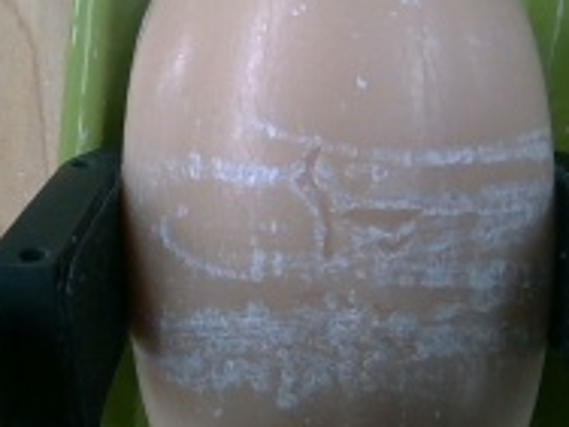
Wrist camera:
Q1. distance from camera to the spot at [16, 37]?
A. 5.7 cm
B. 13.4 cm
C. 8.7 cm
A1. B

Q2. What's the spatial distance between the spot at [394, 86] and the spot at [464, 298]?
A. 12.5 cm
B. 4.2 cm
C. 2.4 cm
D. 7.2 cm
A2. C

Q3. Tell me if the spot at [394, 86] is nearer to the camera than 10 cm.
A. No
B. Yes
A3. B

